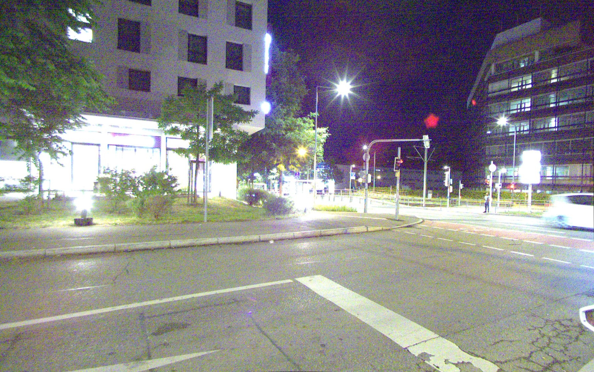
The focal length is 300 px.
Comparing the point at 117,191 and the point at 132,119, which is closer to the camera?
the point at 117,191

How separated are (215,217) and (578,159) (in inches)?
2294

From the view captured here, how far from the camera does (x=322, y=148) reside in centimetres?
3344

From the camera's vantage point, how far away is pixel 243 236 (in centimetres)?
777

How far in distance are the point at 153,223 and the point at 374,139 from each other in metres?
17.6

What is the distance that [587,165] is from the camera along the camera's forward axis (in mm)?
46457

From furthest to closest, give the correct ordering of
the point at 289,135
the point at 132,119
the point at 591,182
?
the point at 591,182 > the point at 289,135 > the point at 132,119

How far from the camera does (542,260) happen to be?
6525 mm

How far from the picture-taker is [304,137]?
29940 millimetres

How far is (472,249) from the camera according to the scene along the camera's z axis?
754cm

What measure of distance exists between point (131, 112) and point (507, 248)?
683 inches

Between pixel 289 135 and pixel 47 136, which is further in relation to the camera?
pixel 289 135

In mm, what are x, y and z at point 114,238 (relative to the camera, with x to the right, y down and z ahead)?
(-4005, 1052, 6590)

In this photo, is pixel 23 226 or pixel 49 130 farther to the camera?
pixel 49 130

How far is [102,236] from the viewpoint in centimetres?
674

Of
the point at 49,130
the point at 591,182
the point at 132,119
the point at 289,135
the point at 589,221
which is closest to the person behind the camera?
the point at 49,130

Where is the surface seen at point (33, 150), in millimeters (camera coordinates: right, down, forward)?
(-7657, -1041, 8782)

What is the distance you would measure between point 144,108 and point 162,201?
12135mm

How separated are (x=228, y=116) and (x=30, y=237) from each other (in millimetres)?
9539

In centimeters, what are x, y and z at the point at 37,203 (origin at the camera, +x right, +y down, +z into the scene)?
(-871, 50, 1012)

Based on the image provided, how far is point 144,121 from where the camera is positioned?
17.5 meters

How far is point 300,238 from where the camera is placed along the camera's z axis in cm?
823

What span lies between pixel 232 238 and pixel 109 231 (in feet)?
9.50
